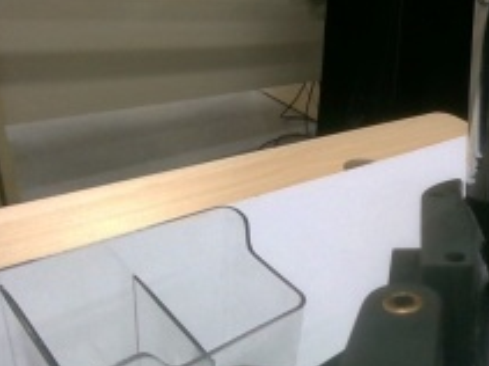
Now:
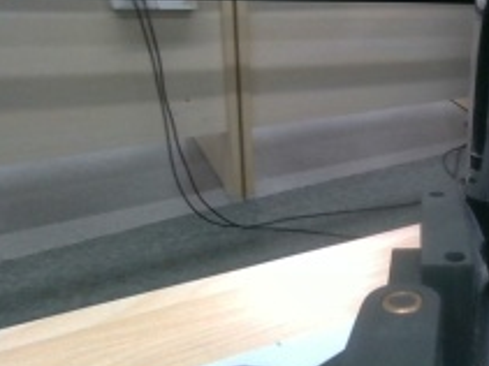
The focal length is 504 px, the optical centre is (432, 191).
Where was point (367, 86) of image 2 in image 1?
[157, 75]
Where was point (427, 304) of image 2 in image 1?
on the gripper
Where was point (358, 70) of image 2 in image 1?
[143, 57]
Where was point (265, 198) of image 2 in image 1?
hidden
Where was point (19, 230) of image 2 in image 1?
out of view
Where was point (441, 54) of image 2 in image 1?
[242, 40]
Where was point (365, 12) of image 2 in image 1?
out of view
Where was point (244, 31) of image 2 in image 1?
out of view
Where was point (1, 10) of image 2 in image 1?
out of view
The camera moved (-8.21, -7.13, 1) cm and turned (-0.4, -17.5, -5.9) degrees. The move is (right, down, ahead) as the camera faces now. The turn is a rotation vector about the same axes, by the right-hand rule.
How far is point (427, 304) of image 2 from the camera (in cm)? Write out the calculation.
In image 1: it moves with the camera, so can't triangulate
Estimated depth ≈ 7.1 cm
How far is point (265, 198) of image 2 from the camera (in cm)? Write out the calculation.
In image 1: hidden, so can't triangulate
Estimated depth ≈ 162.1 cm
